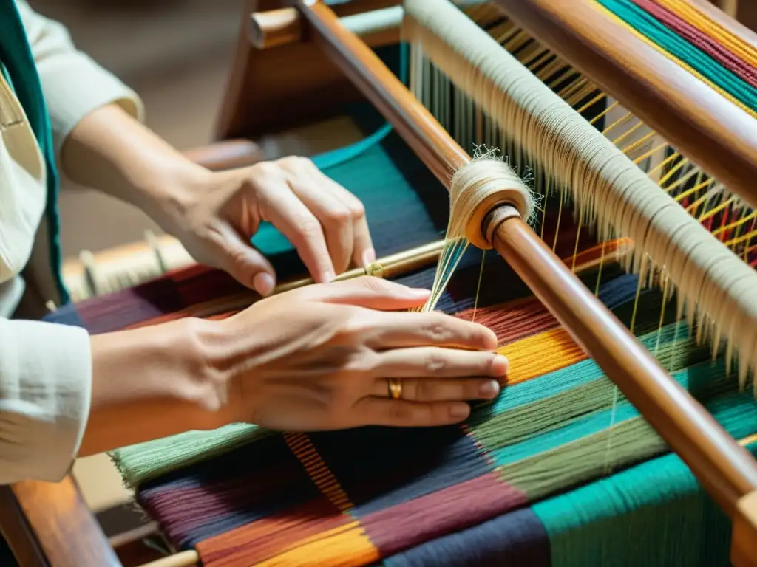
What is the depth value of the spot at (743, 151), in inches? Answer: 26.5 inches
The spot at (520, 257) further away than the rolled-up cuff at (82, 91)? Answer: no
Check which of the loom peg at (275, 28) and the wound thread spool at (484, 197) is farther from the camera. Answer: the loom peg
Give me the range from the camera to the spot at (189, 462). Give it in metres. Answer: 0.772 metres
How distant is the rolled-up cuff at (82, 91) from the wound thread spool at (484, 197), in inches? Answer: 14.4 inches
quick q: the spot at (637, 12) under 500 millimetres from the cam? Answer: no
